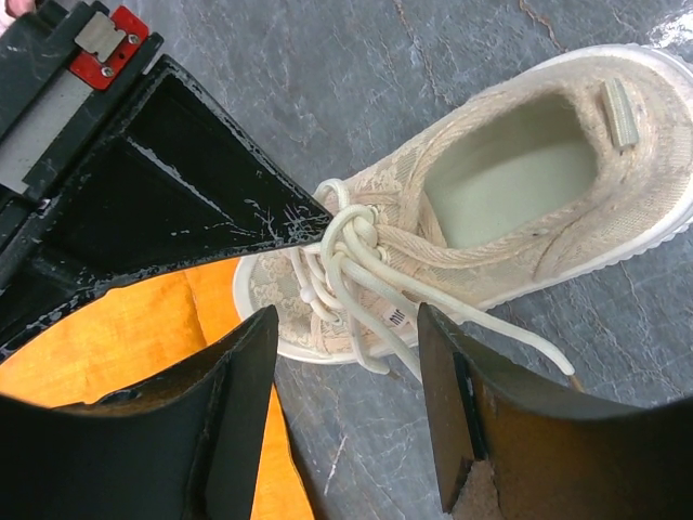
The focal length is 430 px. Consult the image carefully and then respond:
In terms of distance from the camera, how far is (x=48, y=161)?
0.308 feet

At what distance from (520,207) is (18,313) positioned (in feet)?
0.514

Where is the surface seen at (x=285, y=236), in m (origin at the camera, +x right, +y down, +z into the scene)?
(-0.025, -0.009, 0.156)

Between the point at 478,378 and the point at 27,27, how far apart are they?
117 millimetres

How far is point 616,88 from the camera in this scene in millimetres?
92

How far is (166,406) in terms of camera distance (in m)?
0.063

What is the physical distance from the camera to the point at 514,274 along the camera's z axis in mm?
141

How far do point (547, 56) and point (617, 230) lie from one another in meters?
0.092

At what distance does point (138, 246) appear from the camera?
0.126 m

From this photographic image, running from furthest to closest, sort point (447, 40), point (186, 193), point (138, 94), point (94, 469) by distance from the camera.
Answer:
1. point (447, 40)
2. point (186, 193)
3. point (138, 94)
4. point (94, 469)

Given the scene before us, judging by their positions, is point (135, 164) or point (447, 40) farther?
point (447, 40)

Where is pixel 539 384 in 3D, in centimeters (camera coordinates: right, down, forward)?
(3.7, 2.4, 8.4)

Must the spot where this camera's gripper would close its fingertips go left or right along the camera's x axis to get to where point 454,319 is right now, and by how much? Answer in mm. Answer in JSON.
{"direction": "right", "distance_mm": 42}

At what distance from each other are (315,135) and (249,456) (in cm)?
20.2

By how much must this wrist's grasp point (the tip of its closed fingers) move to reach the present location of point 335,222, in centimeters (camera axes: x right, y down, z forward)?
(-0.5, -3.3, 0.8)

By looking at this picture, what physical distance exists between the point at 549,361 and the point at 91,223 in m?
0.197

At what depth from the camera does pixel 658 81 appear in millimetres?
114

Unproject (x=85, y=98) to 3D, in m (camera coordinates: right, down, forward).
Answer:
(-0.061, -0.037, 0.096)

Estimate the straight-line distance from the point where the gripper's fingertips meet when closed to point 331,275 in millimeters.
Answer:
21

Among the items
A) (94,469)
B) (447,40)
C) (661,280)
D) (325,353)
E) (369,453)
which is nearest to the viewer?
(94,469)

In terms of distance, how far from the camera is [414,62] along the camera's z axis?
0.704ft

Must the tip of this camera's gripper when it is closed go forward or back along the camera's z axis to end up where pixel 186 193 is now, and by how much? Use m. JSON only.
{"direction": "back", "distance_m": 0.018}

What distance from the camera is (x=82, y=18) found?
92mm

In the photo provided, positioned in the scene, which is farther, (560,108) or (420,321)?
(420,321)

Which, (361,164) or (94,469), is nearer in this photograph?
(94,469)

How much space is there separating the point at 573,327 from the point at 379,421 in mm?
142

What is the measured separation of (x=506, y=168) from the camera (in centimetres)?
15.7
